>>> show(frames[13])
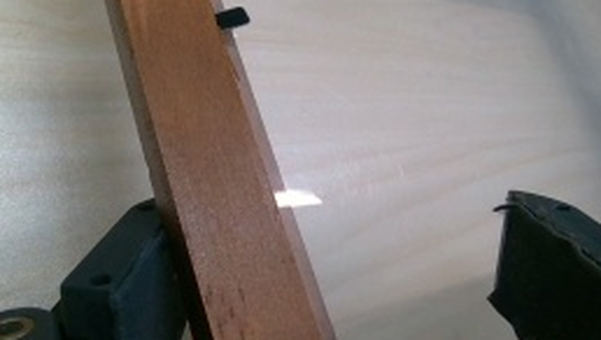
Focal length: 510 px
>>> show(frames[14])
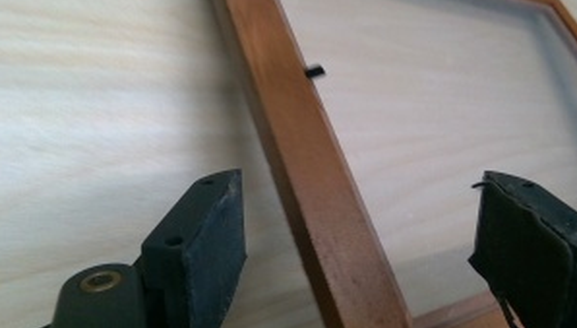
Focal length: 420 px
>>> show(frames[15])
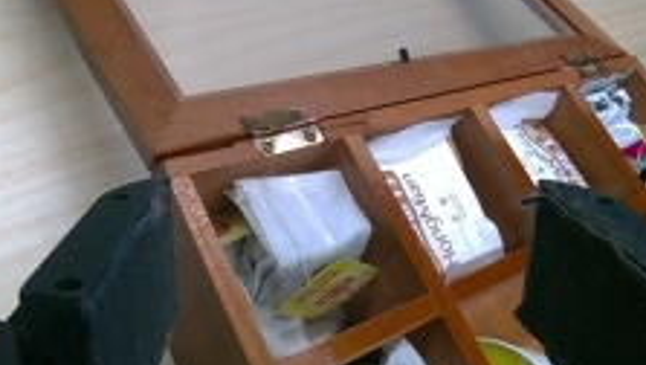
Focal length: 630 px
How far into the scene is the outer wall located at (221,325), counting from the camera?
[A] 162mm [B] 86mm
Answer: A
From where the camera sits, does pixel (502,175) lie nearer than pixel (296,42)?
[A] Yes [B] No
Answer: A
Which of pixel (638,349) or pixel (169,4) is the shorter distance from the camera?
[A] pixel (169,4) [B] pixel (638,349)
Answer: B
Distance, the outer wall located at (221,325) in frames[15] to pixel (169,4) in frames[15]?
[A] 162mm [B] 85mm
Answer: A
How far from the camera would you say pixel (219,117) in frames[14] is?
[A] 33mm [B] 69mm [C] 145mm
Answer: C
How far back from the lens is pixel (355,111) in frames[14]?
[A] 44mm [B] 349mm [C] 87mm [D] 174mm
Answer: D
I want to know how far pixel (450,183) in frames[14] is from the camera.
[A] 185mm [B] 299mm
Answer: A
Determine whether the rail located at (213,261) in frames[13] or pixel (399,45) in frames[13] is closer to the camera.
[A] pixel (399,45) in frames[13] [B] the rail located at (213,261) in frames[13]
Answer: B
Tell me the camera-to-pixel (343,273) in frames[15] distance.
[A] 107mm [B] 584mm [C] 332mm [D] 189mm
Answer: D
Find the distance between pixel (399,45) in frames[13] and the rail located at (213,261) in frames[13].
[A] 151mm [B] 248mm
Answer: A
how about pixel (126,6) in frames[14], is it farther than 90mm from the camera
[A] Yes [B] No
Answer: A
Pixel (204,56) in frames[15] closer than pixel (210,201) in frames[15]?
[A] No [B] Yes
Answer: A
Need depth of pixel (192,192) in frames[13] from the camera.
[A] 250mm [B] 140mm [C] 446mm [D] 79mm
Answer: D
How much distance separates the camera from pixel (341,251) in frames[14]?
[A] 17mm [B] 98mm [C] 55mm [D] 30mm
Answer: B
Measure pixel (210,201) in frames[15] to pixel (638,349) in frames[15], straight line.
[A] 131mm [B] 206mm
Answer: A
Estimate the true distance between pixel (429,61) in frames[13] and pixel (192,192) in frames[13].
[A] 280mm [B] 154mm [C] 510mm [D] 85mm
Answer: B
